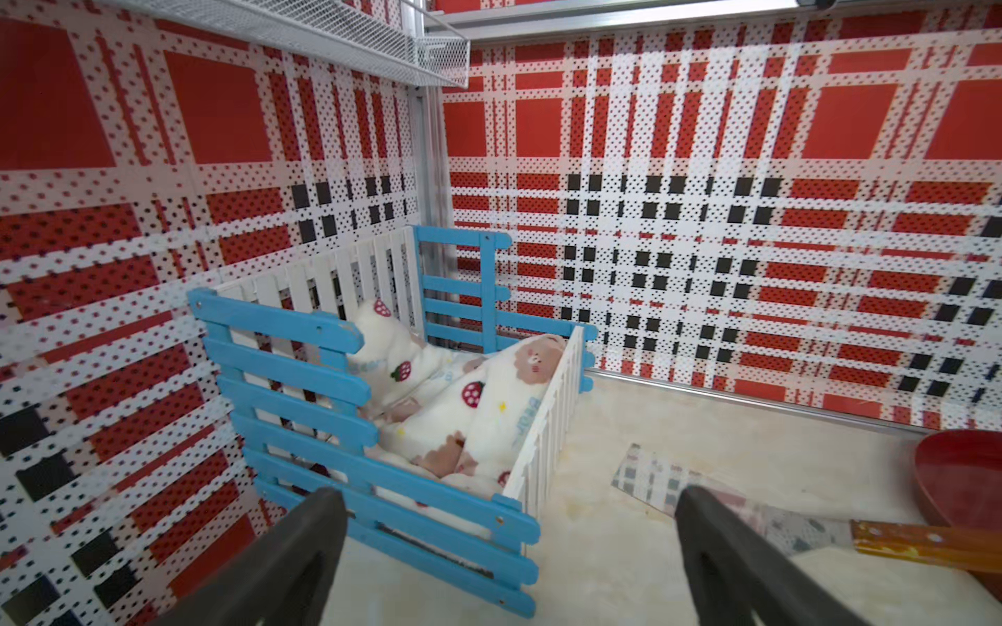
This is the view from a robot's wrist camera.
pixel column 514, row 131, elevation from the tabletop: 33 cm
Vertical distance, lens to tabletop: 30 cm
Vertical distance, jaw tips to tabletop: 22 cm
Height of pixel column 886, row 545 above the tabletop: 0 cm
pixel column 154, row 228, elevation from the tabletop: 25 cm
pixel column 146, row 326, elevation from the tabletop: 19 cm
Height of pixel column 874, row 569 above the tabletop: 0 cm
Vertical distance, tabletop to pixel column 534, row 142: 31 cm
